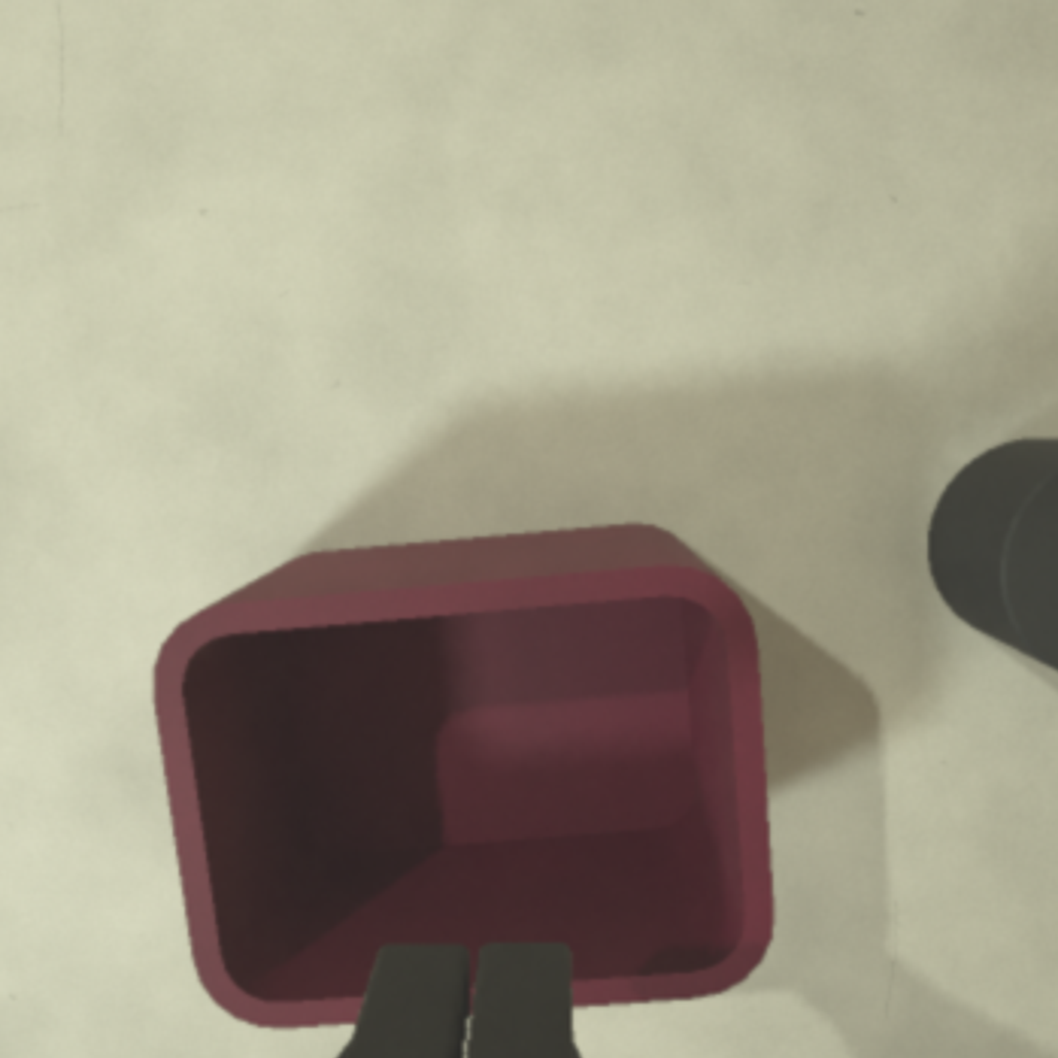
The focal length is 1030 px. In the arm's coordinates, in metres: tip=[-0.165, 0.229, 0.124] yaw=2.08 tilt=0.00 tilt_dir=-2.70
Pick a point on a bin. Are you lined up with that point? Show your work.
Bin: pixel (468, 768)
Where the gripper would land: (512, 702)
Offset right in the picture: about -0.010 m
Offset up in the picture: about -0.016 m
Picture right, in the arm's axes = (cos(yaw), sin(yaw)) = (cos(2.08), sin(2.08)) = (-0.487, 0.873)
Picture up, in the arm's axes = (-sin(yaw), cos(yaw)) = (-0.873, -0.487)
Move = offset right * picture right + offset up * picture up = -0.010 * (-0.487, 0.873) + (-0.016) * (-0.873, -0.487) = (0.019, -0.001) m
Goal = tip + move = (-0.165, 0.229) + (0.019, -0.001) = (-0.146, 0.228) m
Length of the move = sqrt(0.019^2 + (-0.001)^2) = 0.019 m
Lined up (within 0.02 m)? 0.019 < 0.02, so yes
